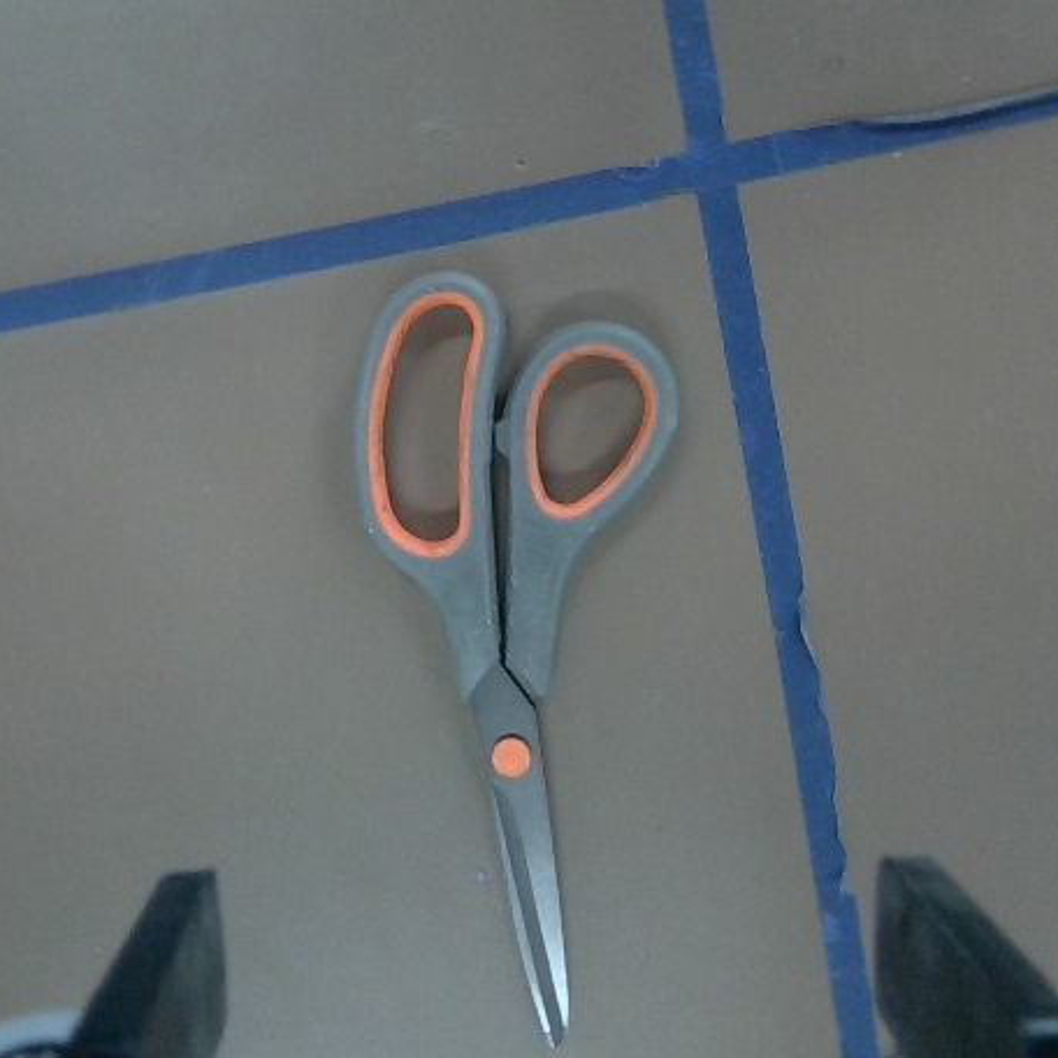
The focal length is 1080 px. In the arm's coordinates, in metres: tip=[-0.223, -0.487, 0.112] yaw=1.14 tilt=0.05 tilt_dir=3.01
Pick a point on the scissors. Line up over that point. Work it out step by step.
Scissors: at (499, 634)
Where the gripper would land: (519, 705)
Error right in the image ≈ -0.004 m
Error up in the image ≈ 0.018 m
Image right, in the arm's axes = (cos(yaw), sin(yaw)) = (cos(1.14), sin(1.14)) = (0.418, 0.909)
Image up, in the arm's axes = (-sin(yaw), cos(yaw)) = (-0.909, 0.418)
Move = error right × image right + error up × image up = -0.004 × (0.418, 0.909) + 0.018 × (-0.909, 0.418) = (-0.018, 0.004) m
Target = tip + move = (-0.223, -0.487) + (-0.018, 0.004) = (-0.241, -0.483) m
Length of the move = √((-0.018)² + 0.004²) = 0.018 m
Already lined up (within 0.02 m)? 0.018 < 0.02, so yes
